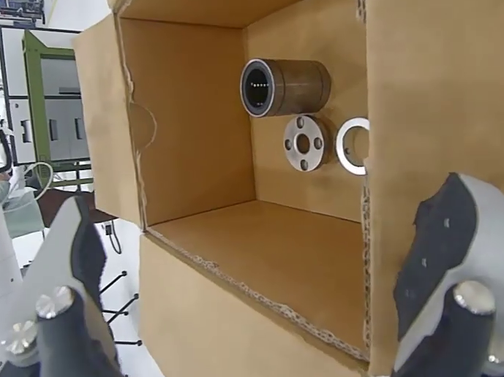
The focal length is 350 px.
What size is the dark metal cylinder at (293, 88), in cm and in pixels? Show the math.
True span: about 8.4 cm
Endpoints: (241, 88), (330, 88)
Span in the image = 330 - 241 = 89 px
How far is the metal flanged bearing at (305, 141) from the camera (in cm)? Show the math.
True span: about 5.5 cm
Endpoints: (299, 170), (311, 117)
Span in the image = sqrt((311 - 299)^2 + (170 - 117)^2) = 54 px
Depth = focal length * true span / span in the image = 350 * 5.5 / 54 = 35.6 cm
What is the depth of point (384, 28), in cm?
13.1
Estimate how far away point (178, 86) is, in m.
0.40
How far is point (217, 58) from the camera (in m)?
0.42
